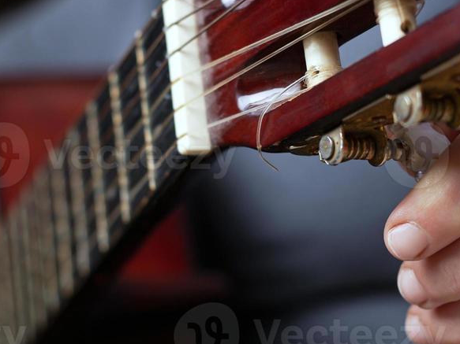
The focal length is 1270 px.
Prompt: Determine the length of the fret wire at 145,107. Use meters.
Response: I make the fret wire at 145,107 about 0.06 m.

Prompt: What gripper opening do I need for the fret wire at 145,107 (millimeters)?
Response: Probably around 3 mm.

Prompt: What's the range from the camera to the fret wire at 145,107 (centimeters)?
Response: It's roughly 46 cm from the lens.

